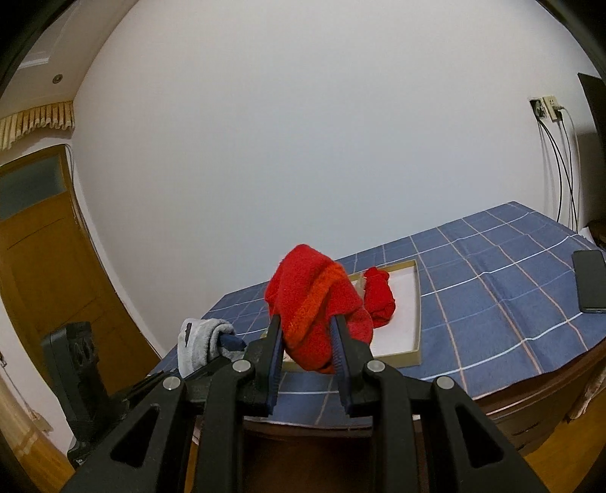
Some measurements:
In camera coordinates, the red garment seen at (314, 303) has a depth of 0.12 m.
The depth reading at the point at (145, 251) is 1.05 m.
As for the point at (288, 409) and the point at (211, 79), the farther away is the point at (211, 79).
